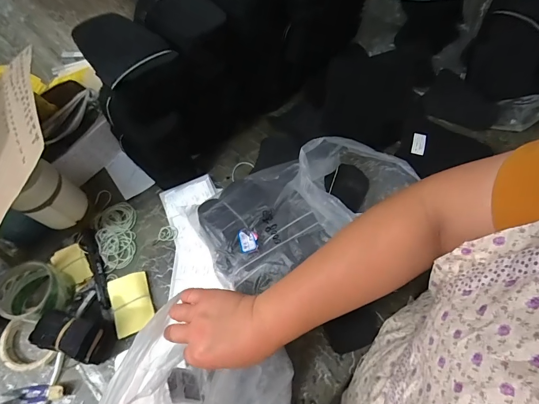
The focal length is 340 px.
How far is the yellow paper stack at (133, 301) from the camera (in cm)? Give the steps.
Opposite edges: (125, 275), (137, 332)
Actual span ≈ 9.4 cm
Span in pixels = sqrt((137 - 125)^2 + (332 - 275)^2) = 58 px
Distance = focal length * actual span / span in pixels = 340 * 9.4 / 58 = 55.1 cm
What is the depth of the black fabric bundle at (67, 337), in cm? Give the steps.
Opposite edges: (37, 322), (113, 348)
Actual span ≈ 11.6 cm
Span in pixels = sqrt((113 - 37)^2 + (348 - 322)^2) = 80 px
Distance = focal length * actual span / span in pixels = 340 * 11.6 / 80 = 49.3 cm
